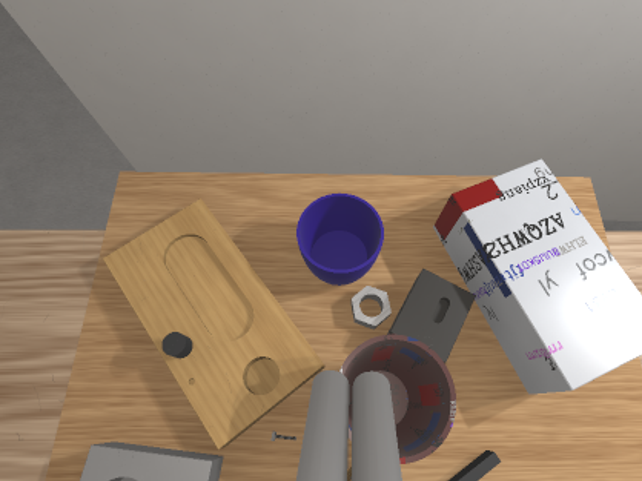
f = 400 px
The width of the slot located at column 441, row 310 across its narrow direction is 1cm.
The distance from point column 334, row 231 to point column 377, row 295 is 8cm.
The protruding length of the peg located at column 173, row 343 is 2cm.
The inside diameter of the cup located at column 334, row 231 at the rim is 7cm.
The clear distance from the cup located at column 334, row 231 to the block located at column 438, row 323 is 4cm.
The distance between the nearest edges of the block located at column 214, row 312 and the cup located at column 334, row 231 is 4cm.
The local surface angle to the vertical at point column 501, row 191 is 90°.
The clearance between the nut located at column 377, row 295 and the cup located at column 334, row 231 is 1cm.
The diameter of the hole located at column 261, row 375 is 3cm.
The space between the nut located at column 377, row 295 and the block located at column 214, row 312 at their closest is 4cm.
